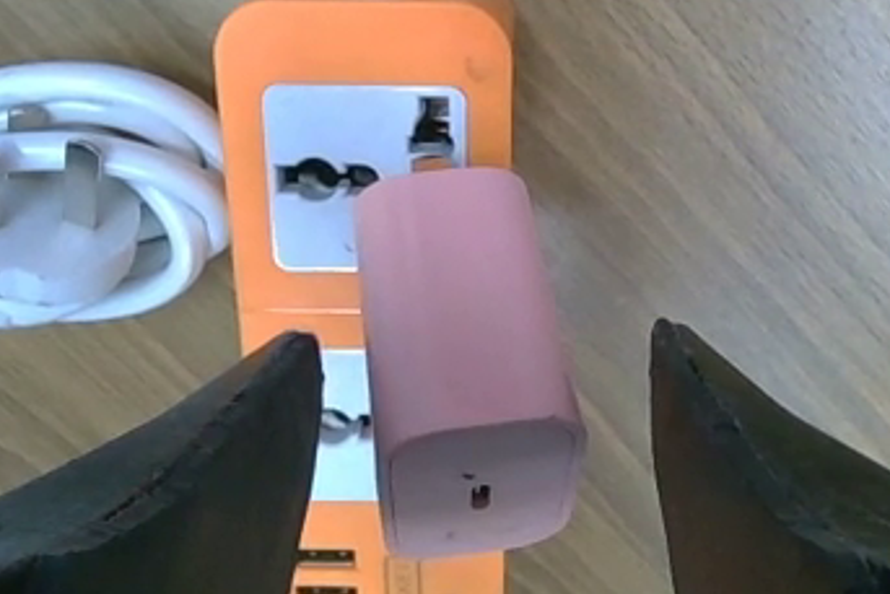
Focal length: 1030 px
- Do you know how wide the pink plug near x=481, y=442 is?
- 2.7 centimeters
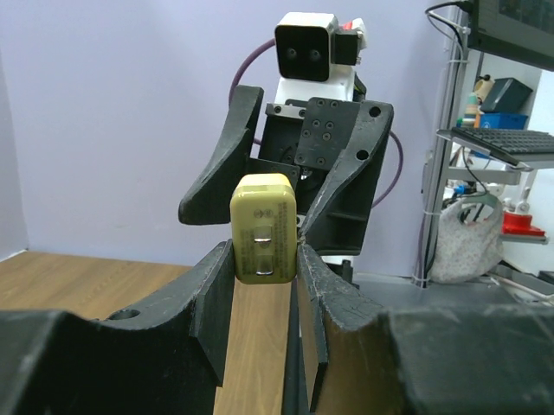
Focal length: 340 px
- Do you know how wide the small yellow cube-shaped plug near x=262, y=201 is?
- 2.5 centimeters
